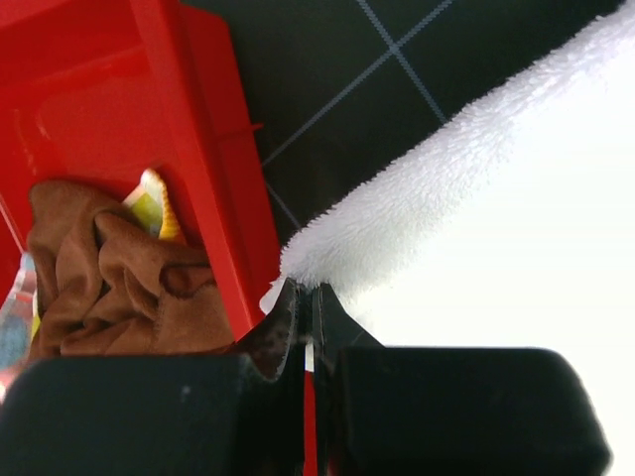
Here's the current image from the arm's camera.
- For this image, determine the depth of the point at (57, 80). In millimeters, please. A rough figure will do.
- roughly 256 millimetres
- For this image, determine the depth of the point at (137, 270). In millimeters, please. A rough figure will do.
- roughly 257 millimetres
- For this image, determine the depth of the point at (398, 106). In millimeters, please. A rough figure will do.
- roughly 197 millimetres
